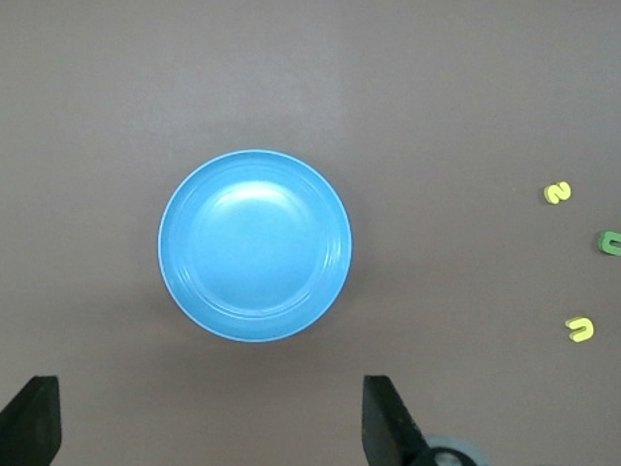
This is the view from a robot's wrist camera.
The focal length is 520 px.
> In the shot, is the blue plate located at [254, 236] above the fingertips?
Yes.
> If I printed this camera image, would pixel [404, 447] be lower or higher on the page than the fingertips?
In the camera image, pixel [404, 447] appears lower than the fingertips.
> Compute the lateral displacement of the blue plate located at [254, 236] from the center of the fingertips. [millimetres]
It's 20mm right.
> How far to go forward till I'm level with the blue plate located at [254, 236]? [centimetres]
The blue plate located at [254, 236]: 37.8cm.
